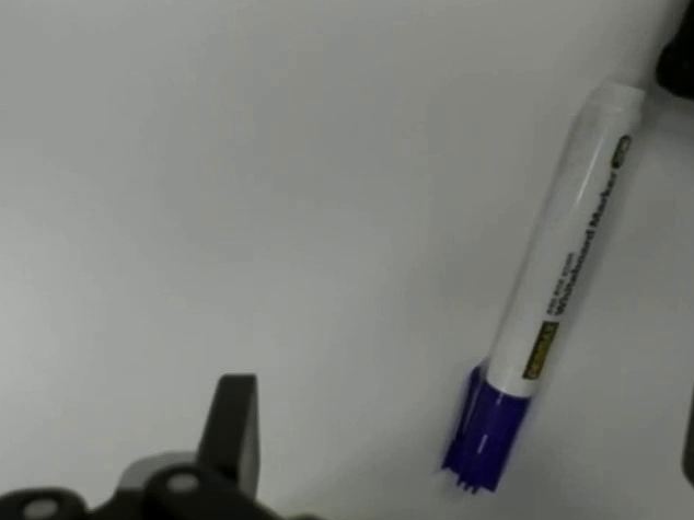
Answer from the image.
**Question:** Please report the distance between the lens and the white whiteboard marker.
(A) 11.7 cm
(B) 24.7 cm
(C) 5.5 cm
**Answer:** (B)

